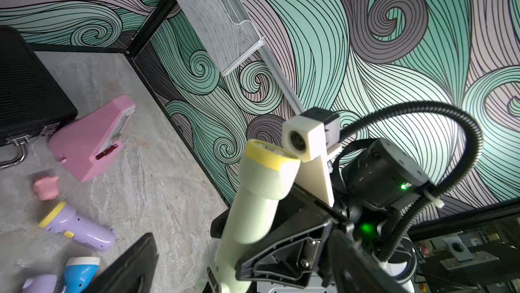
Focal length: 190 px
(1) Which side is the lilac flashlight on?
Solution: Left
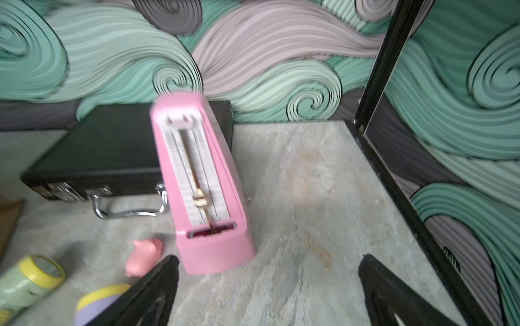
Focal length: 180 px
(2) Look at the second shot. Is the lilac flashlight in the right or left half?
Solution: Left
